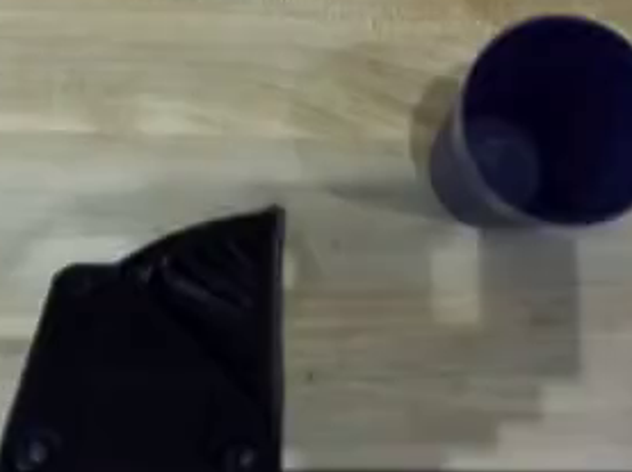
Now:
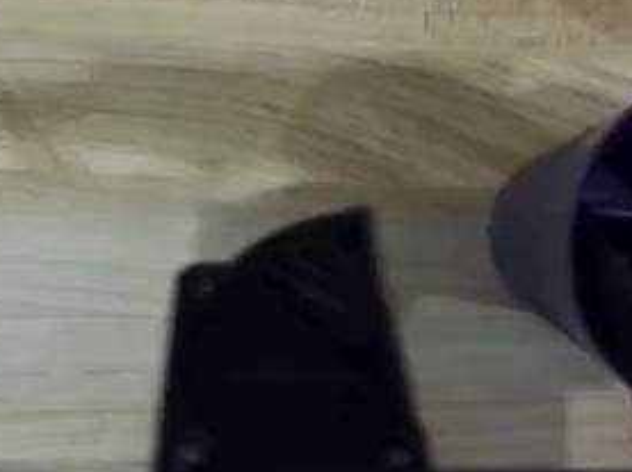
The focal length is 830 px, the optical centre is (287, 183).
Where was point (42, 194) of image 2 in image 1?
[109, 149]
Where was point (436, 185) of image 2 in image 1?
[386, 137]
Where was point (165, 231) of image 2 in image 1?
[195, 174]
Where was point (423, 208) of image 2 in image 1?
[377, 153]
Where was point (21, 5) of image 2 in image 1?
[93, 21]
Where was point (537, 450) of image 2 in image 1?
[465, 322]
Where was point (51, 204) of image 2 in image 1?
[115, 155]
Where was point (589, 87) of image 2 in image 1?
hidden
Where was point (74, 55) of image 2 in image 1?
[129, 54]
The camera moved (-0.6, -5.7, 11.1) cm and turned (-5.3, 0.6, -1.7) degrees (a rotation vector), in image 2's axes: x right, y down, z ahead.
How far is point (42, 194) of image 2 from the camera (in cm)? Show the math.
Match in image 1: (109, 149)
Lens distortion: small
Without the rotation = (109, 149) rotated by (5.3, -0.6, 1.7) degrees = (101, 66)
Shift in y = 66 - 194 = -128 px
Pixels from centre = 66 - 183 = -117 px
Depth = (focal length * move down - pixels from centre * move ahead) / shift = (830 * (-5.7) - (-117) * 11.1) / (-128) = (-4731 - (-1298.7)) / (-128) = -3432.3 / (-128) = 26.8 cm
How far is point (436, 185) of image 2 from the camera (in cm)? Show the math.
Match in image 1: (386, 137)
Lens distortion: small
Without the rotation = (386, 137) rotated by (5.3, -0.6, 1.7) degrees = (381, 62)
Shift in y = 62 - 185 = -123 px
Pixels from centre = 62 - 183 = -121 px
Depth = (focal length * move down - pixels from centre * move ahead) / shift = (830 * (-5.7) - (-121) * 11.1) / (-123) = (-4731 - (-1343.1)) / (-123) = -3387.9 / (-123) = 27.5 cm
